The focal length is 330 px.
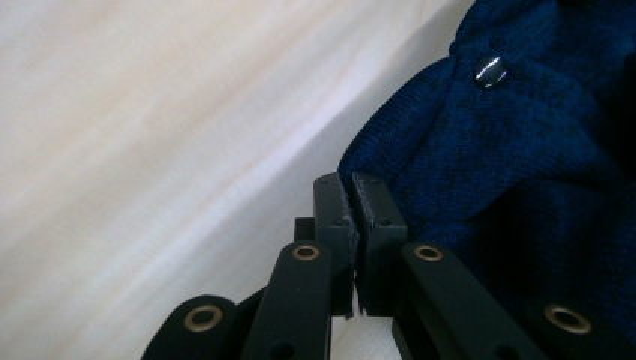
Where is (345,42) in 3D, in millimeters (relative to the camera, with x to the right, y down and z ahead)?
(15, -76, 180)

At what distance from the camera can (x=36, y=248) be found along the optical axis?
143 mm

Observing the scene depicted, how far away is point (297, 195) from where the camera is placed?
154 mm

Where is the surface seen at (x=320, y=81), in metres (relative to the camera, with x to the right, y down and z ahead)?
(0.001, -0.052, 0.172)

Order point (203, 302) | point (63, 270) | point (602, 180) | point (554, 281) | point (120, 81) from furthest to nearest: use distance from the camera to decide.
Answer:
point (120, 81)
point (63, 270)
point (602, 180)
point (554, 281)
point (203, 302)

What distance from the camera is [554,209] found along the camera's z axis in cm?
9.4

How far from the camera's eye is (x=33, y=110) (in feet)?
0.528

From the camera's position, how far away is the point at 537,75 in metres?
0.121

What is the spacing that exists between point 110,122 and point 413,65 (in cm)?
16.0

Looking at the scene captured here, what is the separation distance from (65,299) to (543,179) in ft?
0.629

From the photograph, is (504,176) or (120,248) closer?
(504,176)

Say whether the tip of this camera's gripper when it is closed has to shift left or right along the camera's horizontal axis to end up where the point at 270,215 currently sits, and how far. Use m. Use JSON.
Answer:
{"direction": "left", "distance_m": 0.032}

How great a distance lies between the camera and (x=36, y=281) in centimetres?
13.9

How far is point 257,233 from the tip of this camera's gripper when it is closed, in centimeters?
5.4

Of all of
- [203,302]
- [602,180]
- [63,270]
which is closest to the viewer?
[203,302]

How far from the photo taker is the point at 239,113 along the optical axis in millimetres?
165

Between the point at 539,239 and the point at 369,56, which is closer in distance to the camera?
the point at 539,239

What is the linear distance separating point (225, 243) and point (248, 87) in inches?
3.16

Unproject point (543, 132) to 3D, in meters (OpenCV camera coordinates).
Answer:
(0.076, -0.016, 0.108)

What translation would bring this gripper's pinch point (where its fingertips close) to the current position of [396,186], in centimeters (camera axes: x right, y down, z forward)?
(2.0, -0.5, 0.9)

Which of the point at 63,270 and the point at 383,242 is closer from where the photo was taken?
the point at 383,242

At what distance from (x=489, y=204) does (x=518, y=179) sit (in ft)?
0.040

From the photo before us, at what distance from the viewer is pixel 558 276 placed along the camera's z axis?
8.9 centimetres

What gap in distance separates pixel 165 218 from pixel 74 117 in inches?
2.83

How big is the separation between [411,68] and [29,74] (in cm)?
20.0

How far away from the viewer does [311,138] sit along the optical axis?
0.533 feet

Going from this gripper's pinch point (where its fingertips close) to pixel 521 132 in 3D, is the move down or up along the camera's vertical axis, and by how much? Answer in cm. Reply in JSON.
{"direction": "up", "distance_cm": 2.4}
